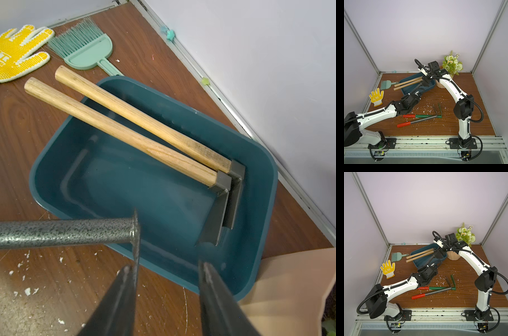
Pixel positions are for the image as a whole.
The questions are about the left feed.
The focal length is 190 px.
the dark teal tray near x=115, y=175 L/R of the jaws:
left
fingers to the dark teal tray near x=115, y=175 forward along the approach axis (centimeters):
25.5
